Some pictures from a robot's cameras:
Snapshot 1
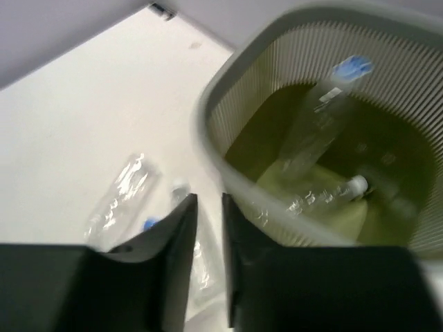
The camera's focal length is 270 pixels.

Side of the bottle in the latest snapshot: right.
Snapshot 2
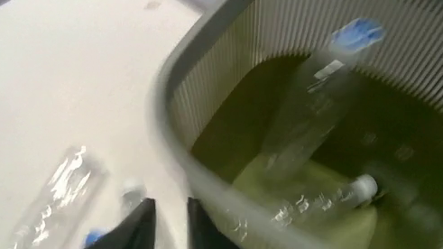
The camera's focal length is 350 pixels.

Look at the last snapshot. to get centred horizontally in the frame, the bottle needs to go left.
